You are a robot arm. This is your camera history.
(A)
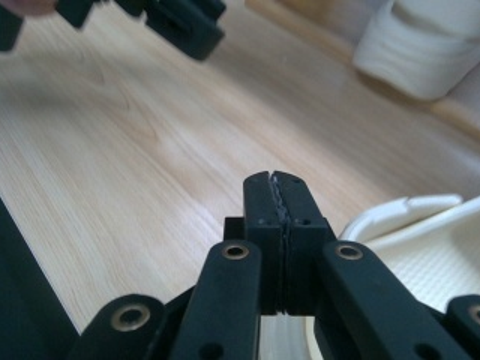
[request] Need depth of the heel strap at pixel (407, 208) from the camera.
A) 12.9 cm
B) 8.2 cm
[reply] A
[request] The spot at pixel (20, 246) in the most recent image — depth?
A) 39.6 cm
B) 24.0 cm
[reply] B
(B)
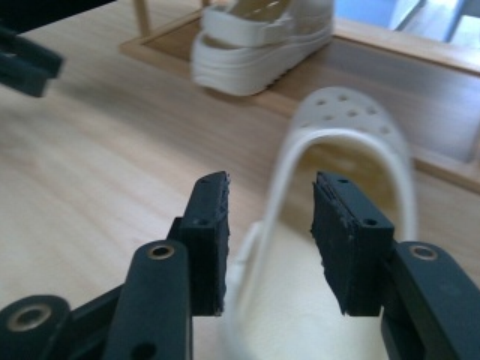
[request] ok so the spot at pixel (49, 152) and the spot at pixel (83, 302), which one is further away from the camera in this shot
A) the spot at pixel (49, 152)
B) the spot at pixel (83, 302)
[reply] A
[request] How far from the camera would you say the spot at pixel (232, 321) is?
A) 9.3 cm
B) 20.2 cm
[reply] B
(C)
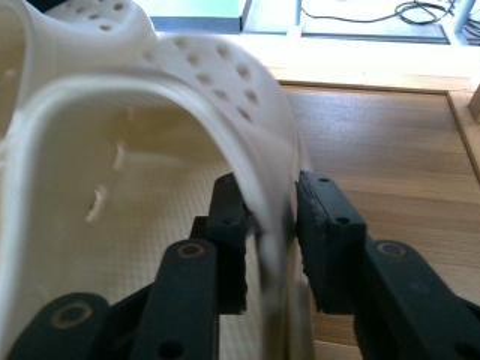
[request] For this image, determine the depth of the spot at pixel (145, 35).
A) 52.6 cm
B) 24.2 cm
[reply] B
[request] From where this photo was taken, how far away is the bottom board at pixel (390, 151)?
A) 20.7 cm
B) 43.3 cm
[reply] A
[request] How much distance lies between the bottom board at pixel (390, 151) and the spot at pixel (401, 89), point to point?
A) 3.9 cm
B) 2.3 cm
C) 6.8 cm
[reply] C
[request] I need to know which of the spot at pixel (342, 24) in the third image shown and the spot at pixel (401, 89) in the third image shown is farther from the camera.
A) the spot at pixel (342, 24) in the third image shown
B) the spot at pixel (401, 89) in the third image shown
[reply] A
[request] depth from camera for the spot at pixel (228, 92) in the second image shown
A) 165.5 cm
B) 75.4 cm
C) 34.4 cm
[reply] C
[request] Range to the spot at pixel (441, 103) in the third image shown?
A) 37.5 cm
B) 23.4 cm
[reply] B
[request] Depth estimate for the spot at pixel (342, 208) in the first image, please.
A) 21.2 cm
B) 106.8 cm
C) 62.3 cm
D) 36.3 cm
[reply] A
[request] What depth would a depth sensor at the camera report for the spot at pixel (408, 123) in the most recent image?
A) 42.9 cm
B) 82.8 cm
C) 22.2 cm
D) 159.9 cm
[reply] C
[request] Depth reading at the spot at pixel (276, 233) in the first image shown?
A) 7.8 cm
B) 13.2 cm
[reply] A
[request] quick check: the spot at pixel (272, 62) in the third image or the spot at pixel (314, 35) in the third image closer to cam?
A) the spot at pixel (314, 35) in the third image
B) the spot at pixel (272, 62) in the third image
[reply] B
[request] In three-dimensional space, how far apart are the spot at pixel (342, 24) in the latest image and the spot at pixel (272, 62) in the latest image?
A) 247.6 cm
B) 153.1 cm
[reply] B
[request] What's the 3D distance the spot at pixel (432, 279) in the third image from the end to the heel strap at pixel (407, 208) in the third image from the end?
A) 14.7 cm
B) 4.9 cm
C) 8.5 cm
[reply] C
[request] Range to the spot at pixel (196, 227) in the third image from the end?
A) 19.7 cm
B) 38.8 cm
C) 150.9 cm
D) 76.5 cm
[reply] A
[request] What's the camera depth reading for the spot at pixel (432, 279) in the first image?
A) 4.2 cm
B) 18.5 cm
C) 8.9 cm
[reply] B
